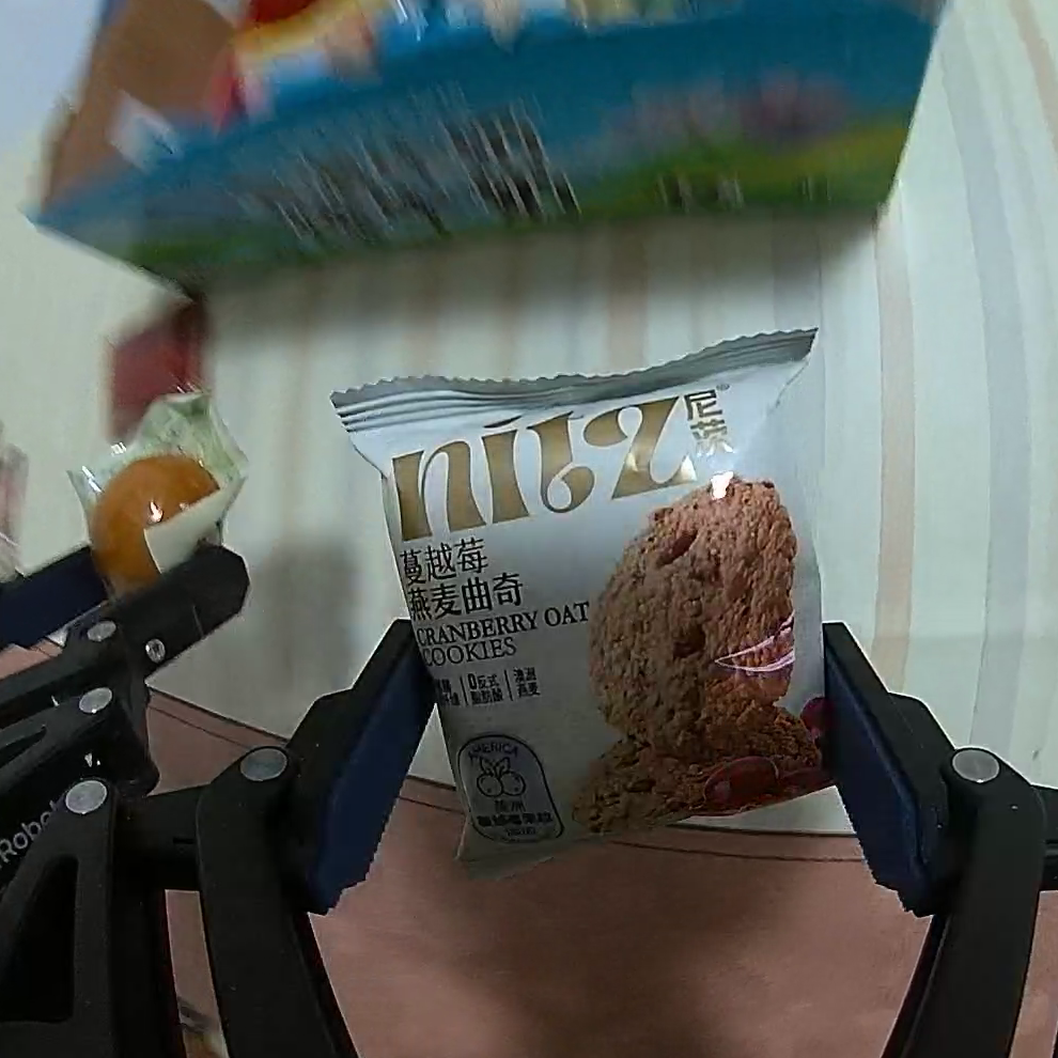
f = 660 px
Input: Planning a pinch grasp on the silver cranberry oat cookie bag near (x=607, y=566): how wide is it?
Output: roughly 6.1cm
